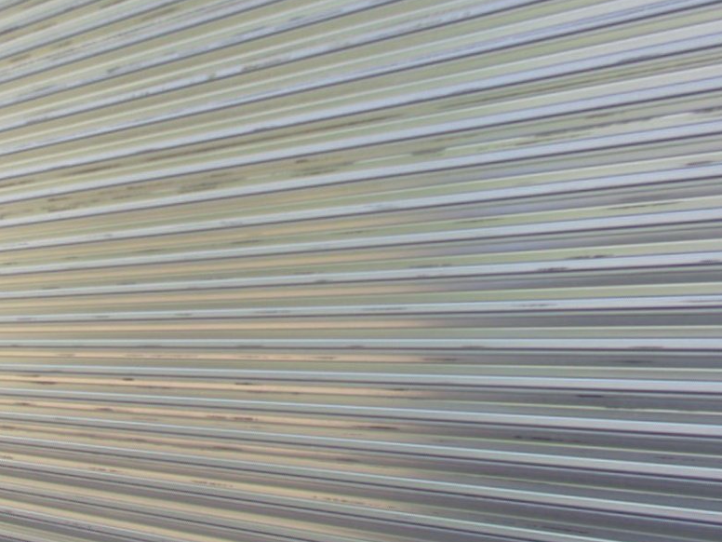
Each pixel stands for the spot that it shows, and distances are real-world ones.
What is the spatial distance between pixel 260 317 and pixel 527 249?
810 mm

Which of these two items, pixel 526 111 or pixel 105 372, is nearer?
pixel 526 111

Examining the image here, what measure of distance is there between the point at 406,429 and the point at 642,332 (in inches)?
24.6

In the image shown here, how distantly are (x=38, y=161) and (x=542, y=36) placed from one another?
6.16ft

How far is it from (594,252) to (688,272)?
202mm

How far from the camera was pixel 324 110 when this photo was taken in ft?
8.93

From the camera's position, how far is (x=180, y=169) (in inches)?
117

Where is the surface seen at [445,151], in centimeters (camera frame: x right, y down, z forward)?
(21, -30, 255)

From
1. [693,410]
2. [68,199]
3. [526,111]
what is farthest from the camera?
[68,199]

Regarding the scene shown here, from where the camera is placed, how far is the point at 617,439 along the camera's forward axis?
227 centimetres

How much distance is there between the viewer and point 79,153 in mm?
3233

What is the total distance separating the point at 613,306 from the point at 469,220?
45cm

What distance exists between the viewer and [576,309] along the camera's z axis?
2347 millimetres

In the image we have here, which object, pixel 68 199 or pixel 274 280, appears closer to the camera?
pixel 274 280

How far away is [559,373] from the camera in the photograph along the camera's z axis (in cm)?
233

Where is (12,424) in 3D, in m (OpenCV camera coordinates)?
(-1.32, 0.56, 3.35)

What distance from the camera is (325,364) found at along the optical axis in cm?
268

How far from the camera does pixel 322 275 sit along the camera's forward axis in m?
2.71

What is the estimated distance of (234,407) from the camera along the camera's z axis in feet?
9.27

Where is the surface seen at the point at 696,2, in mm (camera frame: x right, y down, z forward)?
(704, -557, 2252)

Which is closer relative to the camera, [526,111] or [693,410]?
[693,410]

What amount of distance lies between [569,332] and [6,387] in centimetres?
215

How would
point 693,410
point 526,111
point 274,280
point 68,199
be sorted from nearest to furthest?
point 693,410
point 526,111
point 274,280
point 68,199
